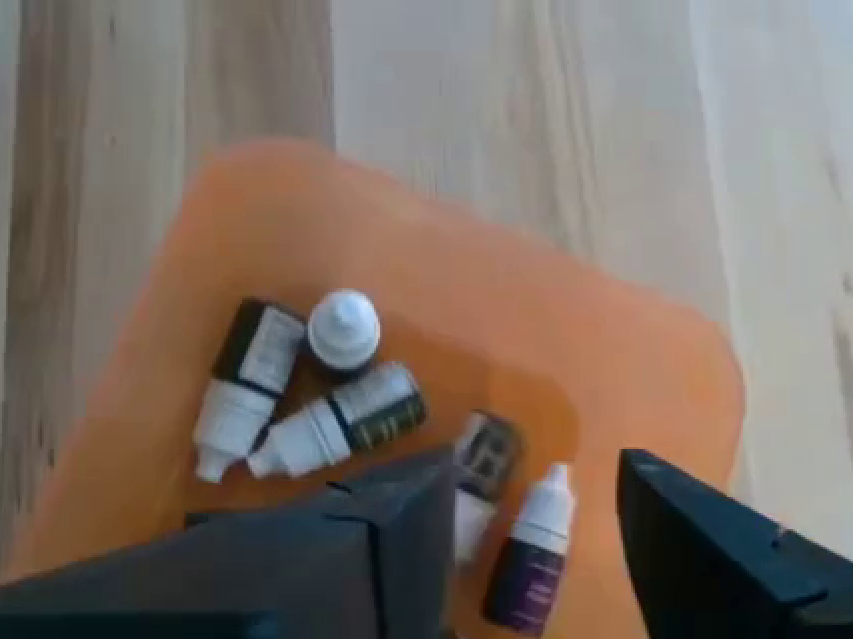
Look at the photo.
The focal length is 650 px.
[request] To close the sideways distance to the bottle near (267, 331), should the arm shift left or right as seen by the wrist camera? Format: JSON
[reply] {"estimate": "left"}
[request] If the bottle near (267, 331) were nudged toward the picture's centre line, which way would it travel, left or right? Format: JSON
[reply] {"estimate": "right"}
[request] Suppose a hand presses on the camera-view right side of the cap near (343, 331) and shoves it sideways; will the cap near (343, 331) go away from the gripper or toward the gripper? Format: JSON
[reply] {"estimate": "away from the gripper"}
